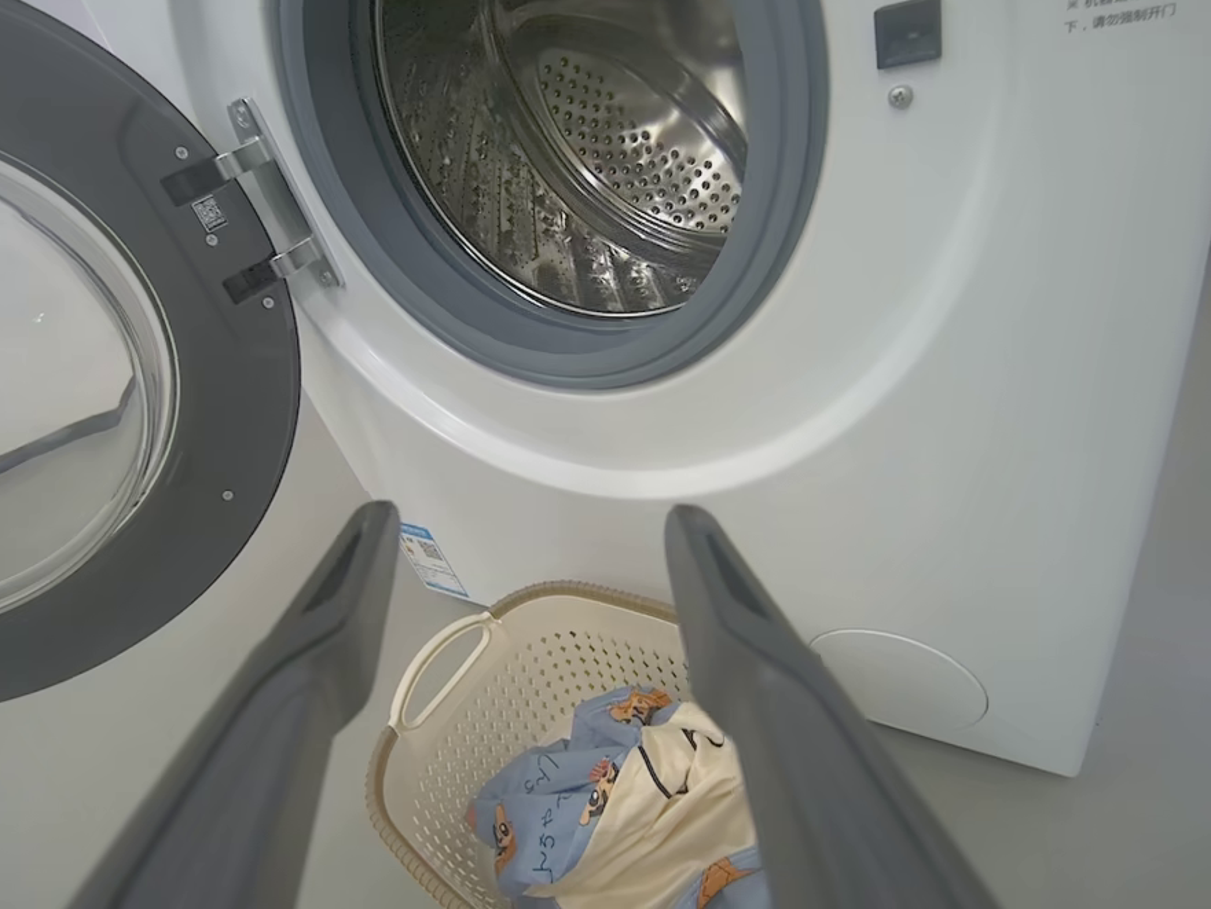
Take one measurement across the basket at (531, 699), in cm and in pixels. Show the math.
Physical size ≈ 23.8 cm
Opposite edges: (396, 854), (623, 595)
Apparent size = sqrt((623 - 396)^2 + (854 - 595)^2) = 344 px
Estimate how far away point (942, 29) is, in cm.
24.2
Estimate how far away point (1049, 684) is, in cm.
38.2
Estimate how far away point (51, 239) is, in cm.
41.3
